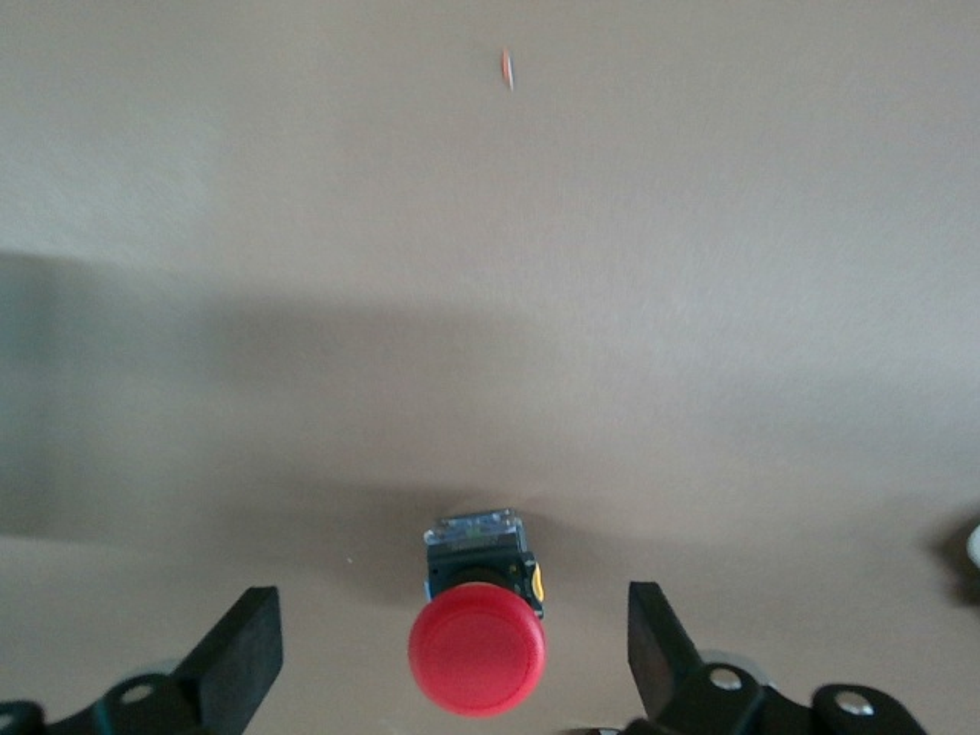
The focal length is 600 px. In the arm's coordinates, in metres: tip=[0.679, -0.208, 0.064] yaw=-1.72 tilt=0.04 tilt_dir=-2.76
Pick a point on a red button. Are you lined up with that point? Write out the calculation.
Red button: at (478, 636)
Spot straight below the gripper: (459, 580)
Gap right in the picture: about 0.005 m
Gap up in the picture: about -0.014 m
Picture right, in the arm's axes = (cos(yaw), sin(yaw)) = (cos(-1.72), sin(-1.72)) = (-0.149, -0.989)
Picture up, in the arm's axes = (-sin(yaw), cos(yaw)) = (0.989, -0.149)
Move = gap right * picture right + gap up * picture up = 0.005 * (-0.149, -0.989) + (-0.014) * (0.989, -0.149) = (-0.015, -0.003) m
New position = tip + move = (0.679, -0.208) + (-0.015, -0.003) = (0.664, -0.211) m
Distance to move = sqrt((-0.015)^2 + (-0.003)^2) = 0.015 m
Lined up (within 0.02 m)? 0.015 < 0.02, so yes
